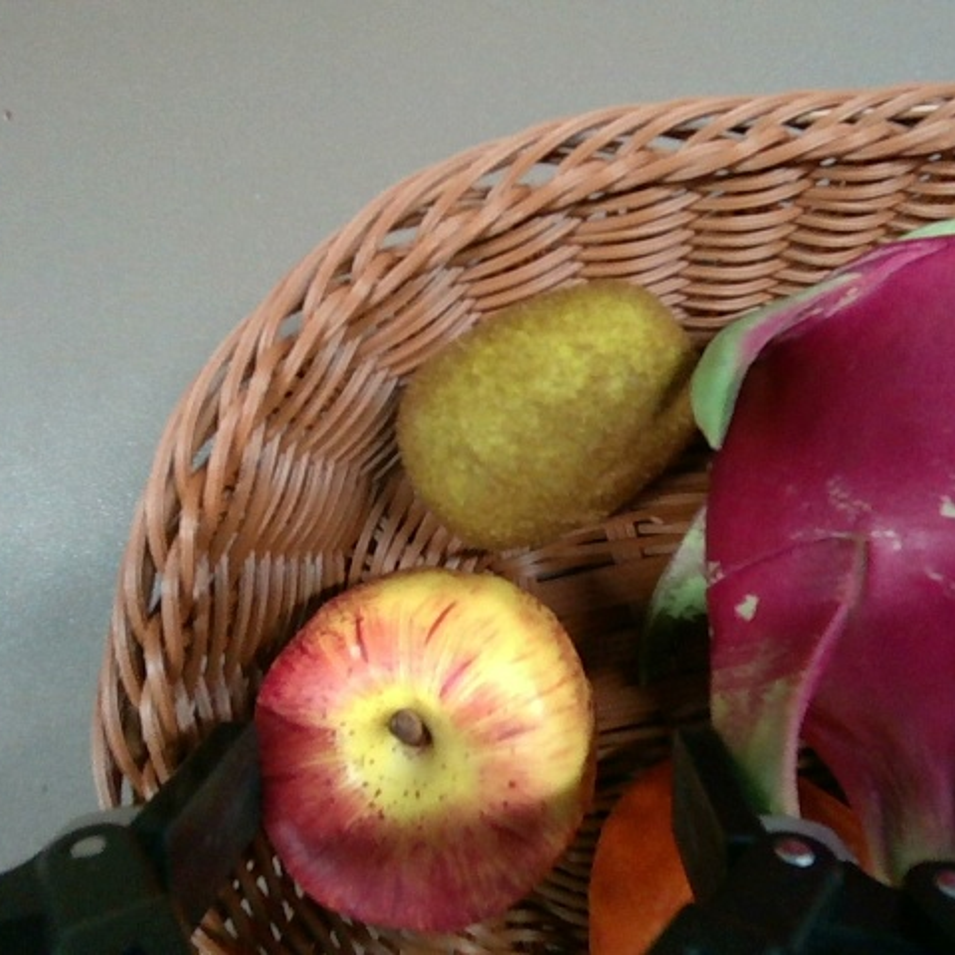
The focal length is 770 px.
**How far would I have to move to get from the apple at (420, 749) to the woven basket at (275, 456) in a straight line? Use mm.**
Just about 64 millimeters.

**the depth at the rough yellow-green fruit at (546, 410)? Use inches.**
It's about 5.9 inches away.

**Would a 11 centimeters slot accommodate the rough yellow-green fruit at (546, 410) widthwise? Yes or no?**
yes

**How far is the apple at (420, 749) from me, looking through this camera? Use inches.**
The depth is 5.8 inches.

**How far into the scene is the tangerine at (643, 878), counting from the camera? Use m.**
0.159 meters, roughly.

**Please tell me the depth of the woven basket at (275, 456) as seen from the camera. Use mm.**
Approximately 156 millimeters.

